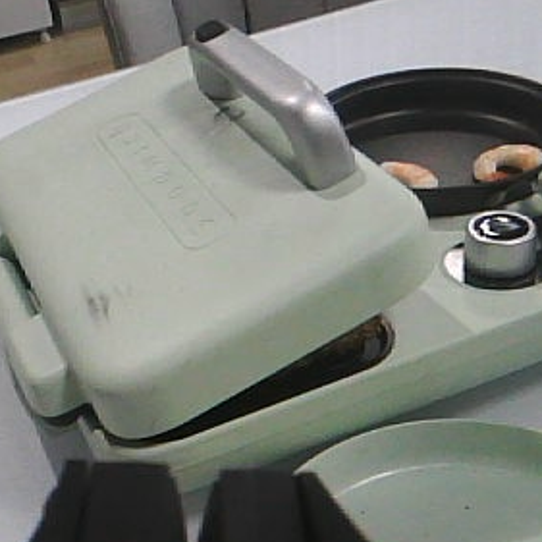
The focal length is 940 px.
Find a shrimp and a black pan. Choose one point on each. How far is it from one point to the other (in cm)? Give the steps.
Shrimp: pixel (510, 161), depth ≈ 55.0 cm
Black pan: pixel (436, 118), depth ≈ 62.0 cm
Offset across the image ≈ 4.6 cm
Depth offset = 62.0 - 55.0 = 7.0 cm
Distance = √(offset across the image² + depth offset²) = √(4.6² + 7.0²) = 8.4 cm
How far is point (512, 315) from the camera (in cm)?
43.5
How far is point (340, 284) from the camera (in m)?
0.385
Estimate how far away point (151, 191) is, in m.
0.463
